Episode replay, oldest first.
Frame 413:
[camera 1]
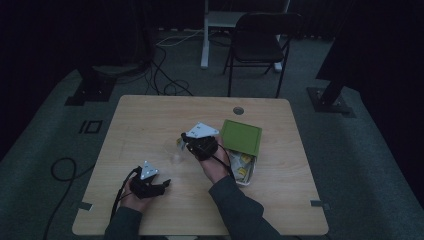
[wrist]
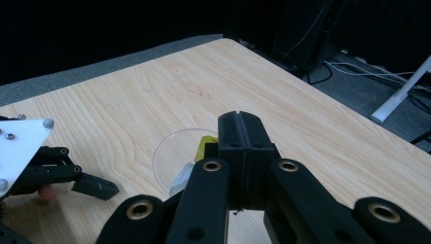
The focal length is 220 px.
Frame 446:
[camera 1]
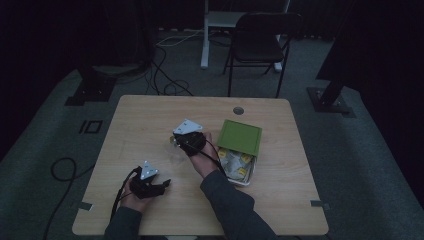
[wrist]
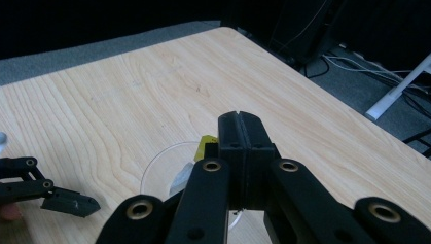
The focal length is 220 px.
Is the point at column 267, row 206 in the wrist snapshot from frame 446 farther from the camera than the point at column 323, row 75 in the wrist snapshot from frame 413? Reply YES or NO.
NO
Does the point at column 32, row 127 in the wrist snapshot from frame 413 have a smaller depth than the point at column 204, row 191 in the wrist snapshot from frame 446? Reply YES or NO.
NO
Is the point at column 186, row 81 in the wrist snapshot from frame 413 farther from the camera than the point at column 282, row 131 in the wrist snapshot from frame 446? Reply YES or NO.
YES
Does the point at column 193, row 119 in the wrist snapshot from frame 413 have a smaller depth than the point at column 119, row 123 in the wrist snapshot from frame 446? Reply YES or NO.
NO
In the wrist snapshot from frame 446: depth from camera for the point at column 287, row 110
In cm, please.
36
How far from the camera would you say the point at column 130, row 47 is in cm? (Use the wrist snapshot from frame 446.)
138
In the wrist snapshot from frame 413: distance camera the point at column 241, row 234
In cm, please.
24
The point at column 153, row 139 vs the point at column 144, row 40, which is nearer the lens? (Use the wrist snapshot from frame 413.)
point at column 153, row 139
